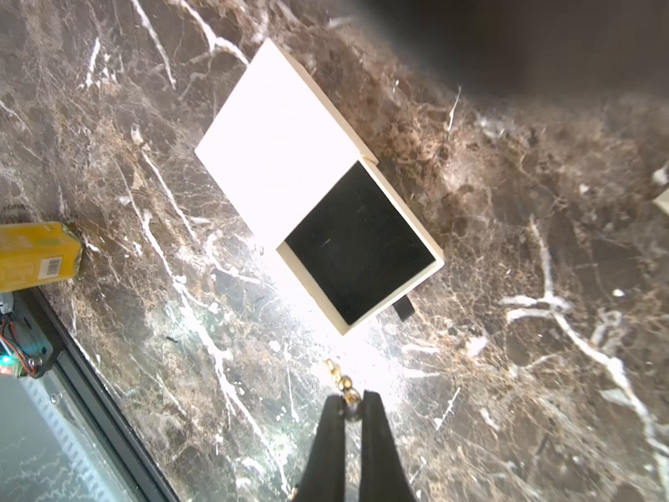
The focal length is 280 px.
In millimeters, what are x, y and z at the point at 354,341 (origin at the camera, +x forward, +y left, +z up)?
(202, -15, -61)

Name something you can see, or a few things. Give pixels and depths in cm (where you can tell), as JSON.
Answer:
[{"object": "gold earring", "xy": [345, 382]}, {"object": "drawer", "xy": [358, 243], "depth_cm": 16.8}]

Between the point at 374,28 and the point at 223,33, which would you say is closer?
the point at 374,28

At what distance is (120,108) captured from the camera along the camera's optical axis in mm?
251

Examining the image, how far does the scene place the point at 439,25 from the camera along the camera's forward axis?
152 mm

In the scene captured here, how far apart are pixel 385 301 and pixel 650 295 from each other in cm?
13.7

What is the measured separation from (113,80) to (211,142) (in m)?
0.152

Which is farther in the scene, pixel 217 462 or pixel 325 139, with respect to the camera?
pixel 217 462

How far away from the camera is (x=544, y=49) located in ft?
0.446

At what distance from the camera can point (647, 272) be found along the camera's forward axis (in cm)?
13.3

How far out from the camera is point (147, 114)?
0.241m

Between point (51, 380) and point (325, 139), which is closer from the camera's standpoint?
point (325, 139)

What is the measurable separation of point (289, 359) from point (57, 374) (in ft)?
1.055

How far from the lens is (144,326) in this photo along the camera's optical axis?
0.286 m

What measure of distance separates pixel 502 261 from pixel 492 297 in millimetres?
21

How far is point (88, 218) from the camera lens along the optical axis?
29.0cm

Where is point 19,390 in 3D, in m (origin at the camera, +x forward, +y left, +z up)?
(0.387, 0.400, -0.166)

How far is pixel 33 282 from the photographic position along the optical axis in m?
0.277
